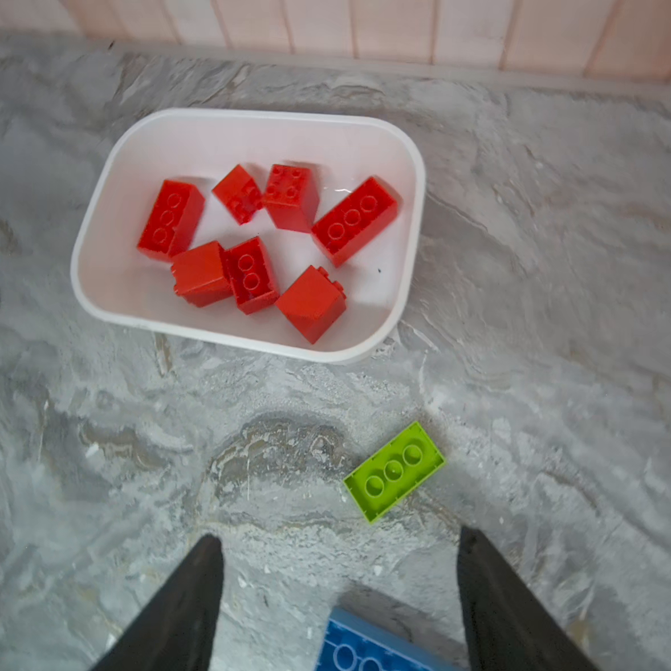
Input: Treating the picture as a map oriented with south at the top, which is further south: the lime green lego near x=400, y=466 or the blue lego near x=366, y=657?
Output: The lime green lego
Input: To open up the sideways distance to the lime green lego near x=400, y=466, should the arm shift right or left as seen by the wrist camera?
Output: Left
